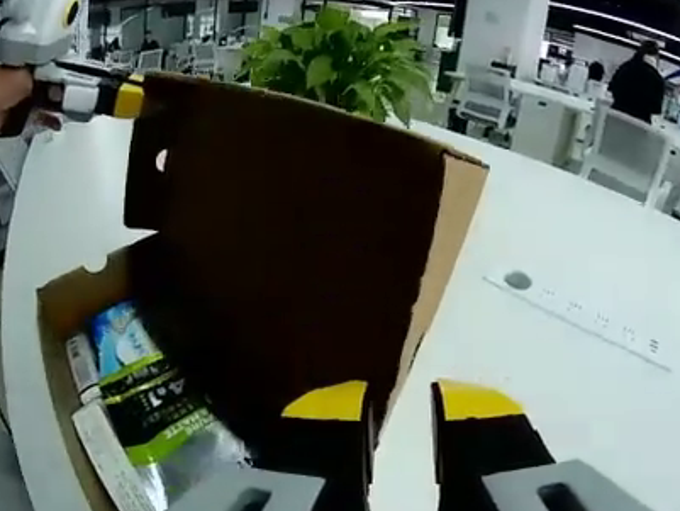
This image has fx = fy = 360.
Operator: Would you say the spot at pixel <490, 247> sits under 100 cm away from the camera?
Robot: yep
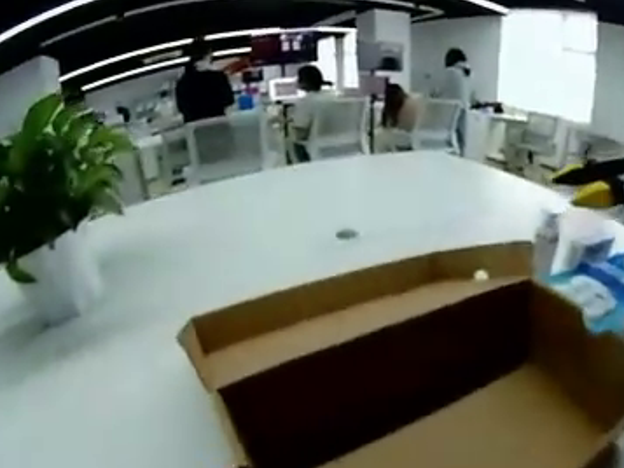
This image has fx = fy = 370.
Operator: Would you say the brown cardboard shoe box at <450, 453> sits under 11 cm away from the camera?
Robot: nope
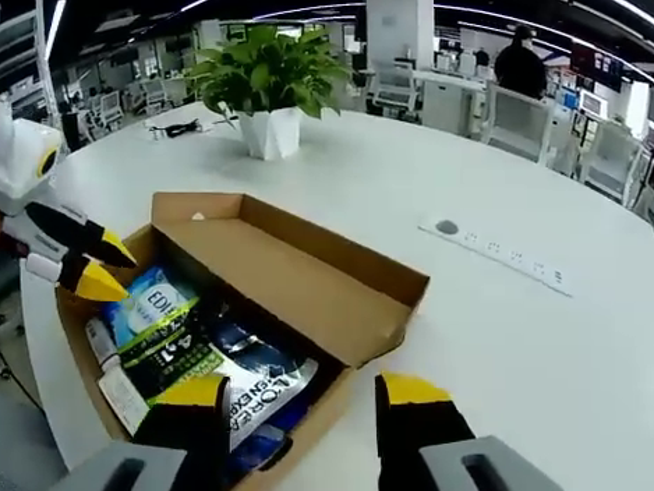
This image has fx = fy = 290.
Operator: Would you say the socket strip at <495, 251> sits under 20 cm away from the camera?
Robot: nope
